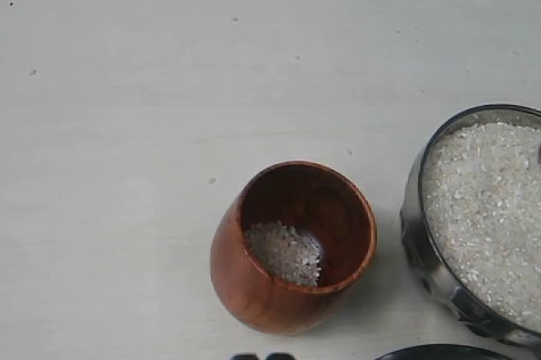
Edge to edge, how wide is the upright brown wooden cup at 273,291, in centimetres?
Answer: About 8.5 centimetres across.
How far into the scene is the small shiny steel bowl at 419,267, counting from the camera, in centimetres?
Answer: That's 29.5 centimetres.
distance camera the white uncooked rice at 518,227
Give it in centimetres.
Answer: I'd say 30.2 centimetres.
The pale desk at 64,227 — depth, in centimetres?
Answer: 30.6 centimetres or so.
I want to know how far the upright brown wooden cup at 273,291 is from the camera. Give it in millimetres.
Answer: Around 239 millimetres.
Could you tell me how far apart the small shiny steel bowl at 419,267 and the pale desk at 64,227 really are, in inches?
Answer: ~7.6 inches
